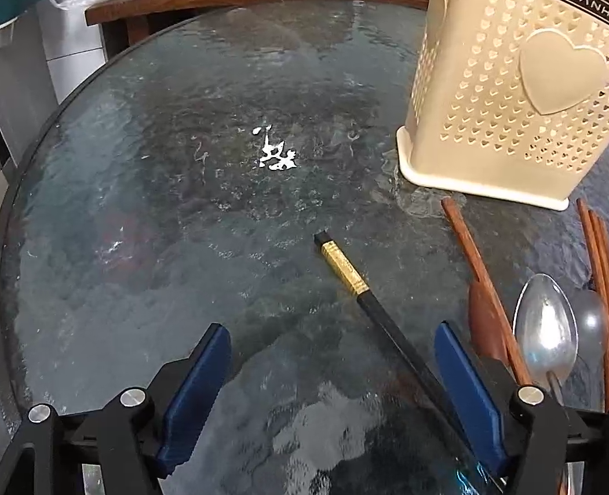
| the point at (576, 425) z distance from camera | 59 mm |
| distance camera to the point at (75, 348) | 142 mm |
| the point at (117, 93)-the point at (212, 439) closer to camera | the point at (212, 439) |
